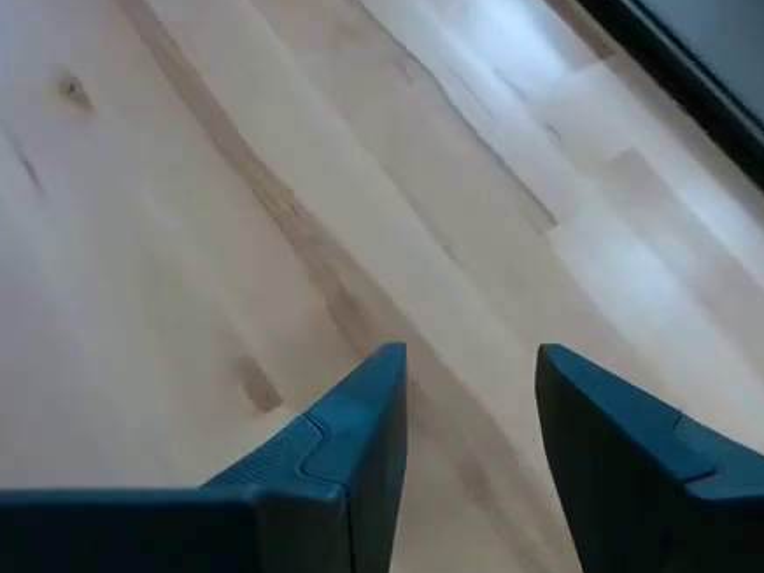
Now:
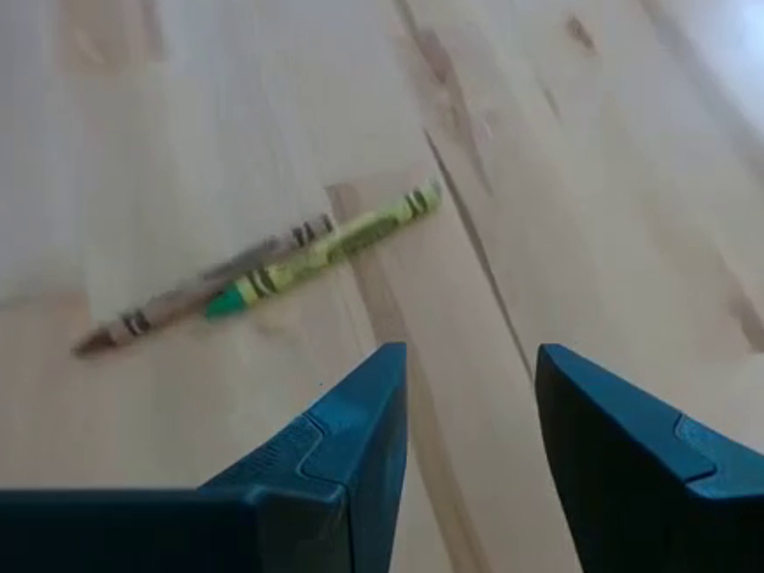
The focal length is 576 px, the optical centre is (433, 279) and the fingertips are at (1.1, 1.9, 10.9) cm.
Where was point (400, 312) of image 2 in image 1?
out of view
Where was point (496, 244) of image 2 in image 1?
out of view
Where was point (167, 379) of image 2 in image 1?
out of view
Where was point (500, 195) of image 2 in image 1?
out of view
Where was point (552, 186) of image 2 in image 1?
[25, 272]
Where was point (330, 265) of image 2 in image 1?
out of view
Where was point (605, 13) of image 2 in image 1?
[109, 67]
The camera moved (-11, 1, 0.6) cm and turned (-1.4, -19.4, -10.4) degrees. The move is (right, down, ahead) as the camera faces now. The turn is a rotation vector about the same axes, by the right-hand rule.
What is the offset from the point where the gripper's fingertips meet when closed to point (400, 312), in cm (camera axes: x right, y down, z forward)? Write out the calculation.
In image 1: out of view, so can't triangulate
Depth ~ 19.6 cm
Right of the camera = (x - centre x) * depth / focal length = (400 - 433) * 19.6 / 576 = -1.1 cm
Down from the camera = (y - centre y) * depth / focal length = (312 - 279) * 19.6 / 576 = 1.1 cm
From the fingertips = (right, down, depth) - fingertips = (-1.1, 1.1, 19.6) - (1.1, 1.9, 10.9) = (-2.2, -0.8, 8.7) cm
Would the fingertips close on that exact spot? no
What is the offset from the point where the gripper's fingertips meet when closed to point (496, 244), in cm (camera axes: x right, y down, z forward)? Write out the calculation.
In image 1: out of view, so can't triangulate
Depth ~ 20.8 cm
Right of the camera = (x - centre x) * depth / focal length = (496 - 433) * 20.8 / 576 = 2.3 cm
Down from the camera = (y - centre y) * depth / focal length = (244 - 279) * 20.8 / 576 = -1.3 cm
From the fingertips = (right, down, depth) - fingertips = (2.3, -1.3, 20.8) - (1.1, 1.9, 10.9) = (1.2, -3.2, 9.9) cm
Would the fingertips close on that exact spot? no
